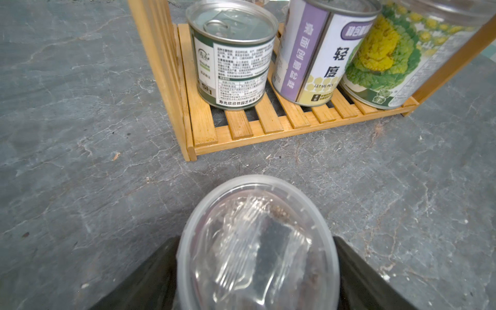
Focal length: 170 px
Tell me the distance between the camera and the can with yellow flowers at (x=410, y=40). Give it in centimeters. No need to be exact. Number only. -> 15
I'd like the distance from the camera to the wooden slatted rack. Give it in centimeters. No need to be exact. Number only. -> 19
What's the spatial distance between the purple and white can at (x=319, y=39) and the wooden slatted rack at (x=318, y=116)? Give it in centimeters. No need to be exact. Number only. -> 7
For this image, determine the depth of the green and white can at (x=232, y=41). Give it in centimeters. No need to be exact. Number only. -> 12
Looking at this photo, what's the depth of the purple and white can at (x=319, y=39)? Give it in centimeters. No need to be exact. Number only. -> 14
